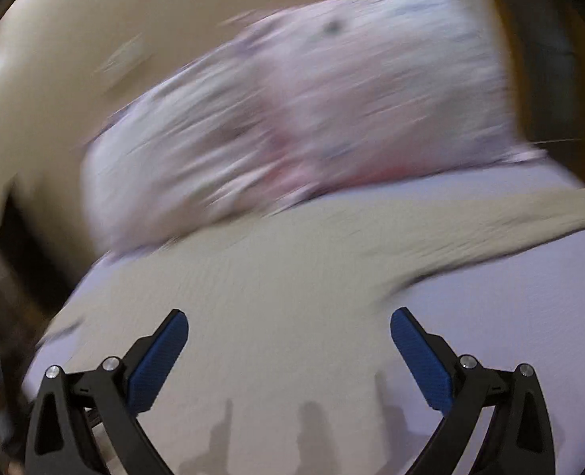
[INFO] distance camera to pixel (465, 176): 321 mm
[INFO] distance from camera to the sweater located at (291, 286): 247 mm
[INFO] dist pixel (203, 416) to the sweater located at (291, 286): 152 mm
